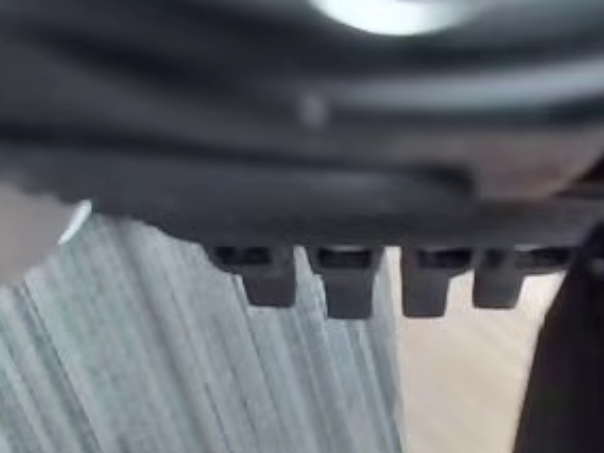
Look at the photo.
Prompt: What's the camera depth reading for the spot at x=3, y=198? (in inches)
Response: From the viewpoint of this photo, the spot at x=3, y=198 is 3.8 in away.

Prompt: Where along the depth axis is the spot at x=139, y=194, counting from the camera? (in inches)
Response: From the viewpoint of this photo, the spot at x=139, y=194 is 2.7 in away.

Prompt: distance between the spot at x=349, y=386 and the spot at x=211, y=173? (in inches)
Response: The 3D distance between the spot at x=349, y=386 and the spot at x=211, y=173 comes to 28.4 in.

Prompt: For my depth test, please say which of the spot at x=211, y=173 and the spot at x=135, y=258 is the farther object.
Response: Of the spot at x=211, y=173 and the spot at x=135, y=258, the one farther from the camera is the spot at x=135, y=258.

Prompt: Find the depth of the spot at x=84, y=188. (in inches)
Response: The camera depth at the spot at x=84, y=188 is 2.7 in.

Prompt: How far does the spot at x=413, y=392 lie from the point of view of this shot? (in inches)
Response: Relative to the camera, the spot at x=413, y=392 sits at a depth of 28.7 in.

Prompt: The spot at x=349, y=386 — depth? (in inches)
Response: Measured from the camera, the spot at x=349, y=386 is 29.6 in away.

